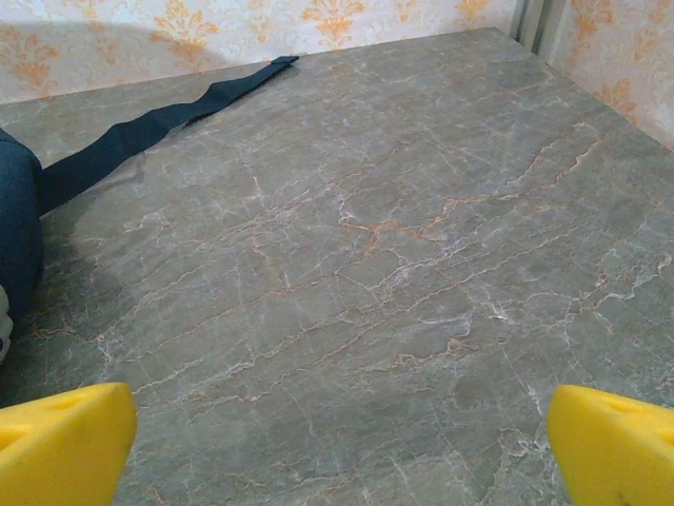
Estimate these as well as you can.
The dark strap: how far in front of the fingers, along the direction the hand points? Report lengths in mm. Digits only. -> 203
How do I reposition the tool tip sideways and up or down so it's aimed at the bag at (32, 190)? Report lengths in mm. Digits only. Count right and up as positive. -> (-170, 4)
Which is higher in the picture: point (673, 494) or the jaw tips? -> the jaw tips
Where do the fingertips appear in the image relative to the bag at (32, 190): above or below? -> below
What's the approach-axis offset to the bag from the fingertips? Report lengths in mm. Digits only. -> 147
